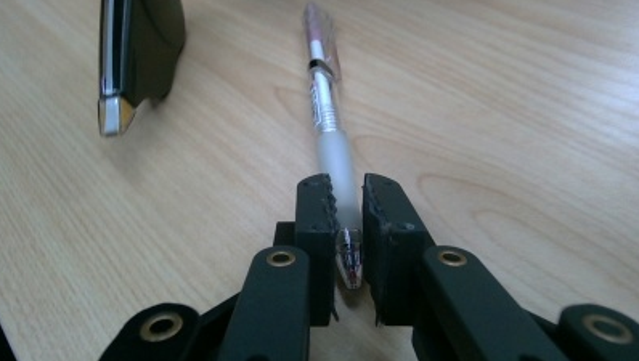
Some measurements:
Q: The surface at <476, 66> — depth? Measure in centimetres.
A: 15.5
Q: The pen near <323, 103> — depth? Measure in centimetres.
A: 13.1
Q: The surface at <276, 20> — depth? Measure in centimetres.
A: 19.0
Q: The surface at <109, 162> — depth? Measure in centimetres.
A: 14.1
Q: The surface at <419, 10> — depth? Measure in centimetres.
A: 18.3
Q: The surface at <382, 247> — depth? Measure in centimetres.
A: 7.3
